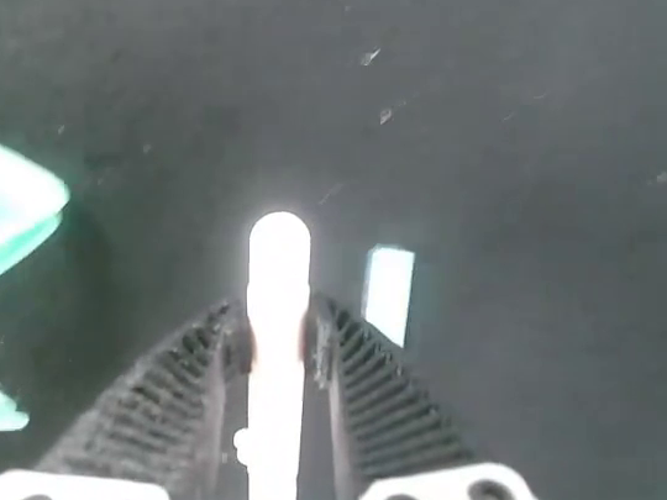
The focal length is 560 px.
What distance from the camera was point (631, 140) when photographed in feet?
0.925

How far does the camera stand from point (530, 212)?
28.2 centimetres

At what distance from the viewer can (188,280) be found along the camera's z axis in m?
0.270

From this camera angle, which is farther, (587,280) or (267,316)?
(587,280)

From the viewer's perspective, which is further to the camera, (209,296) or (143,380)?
(209,296)

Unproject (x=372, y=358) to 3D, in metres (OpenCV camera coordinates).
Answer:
(0.008, 0.021, 0.110)

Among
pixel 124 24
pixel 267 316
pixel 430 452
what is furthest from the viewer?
pixel 124 24

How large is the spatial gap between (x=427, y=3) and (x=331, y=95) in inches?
2.49

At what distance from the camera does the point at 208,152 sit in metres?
0.265

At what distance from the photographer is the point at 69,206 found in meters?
0.261

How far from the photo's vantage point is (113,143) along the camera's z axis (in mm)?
260

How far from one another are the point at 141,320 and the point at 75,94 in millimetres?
111

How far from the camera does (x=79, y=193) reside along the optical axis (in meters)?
0.261

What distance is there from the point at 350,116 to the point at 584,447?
20.8cm

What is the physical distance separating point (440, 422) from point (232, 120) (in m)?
0.204

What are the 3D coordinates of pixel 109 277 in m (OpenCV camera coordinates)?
(-0.107, 0.013, 0.266)

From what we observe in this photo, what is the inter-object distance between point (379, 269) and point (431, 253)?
2.7cm

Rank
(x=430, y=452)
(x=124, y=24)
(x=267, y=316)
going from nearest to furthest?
(x=430, y=452) → (x=267, y=316) → (x=124, y=24)

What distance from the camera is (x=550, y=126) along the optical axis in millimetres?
278

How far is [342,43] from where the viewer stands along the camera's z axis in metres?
0.265

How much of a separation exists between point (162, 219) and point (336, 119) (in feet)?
0.316

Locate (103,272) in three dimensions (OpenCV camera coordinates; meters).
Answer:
(-0.110, 0.011, 0.266)

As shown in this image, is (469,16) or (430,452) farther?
(469,16)
